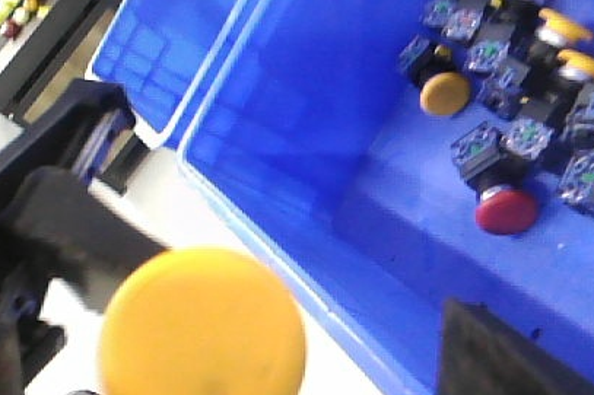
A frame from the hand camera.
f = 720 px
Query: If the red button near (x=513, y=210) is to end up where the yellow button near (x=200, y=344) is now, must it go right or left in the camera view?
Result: left
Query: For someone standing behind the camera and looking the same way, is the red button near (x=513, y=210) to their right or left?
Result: right
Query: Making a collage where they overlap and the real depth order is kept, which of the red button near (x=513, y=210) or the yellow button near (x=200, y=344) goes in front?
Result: the yellow button
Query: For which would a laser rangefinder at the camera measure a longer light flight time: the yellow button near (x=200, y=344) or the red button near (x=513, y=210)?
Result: the red button
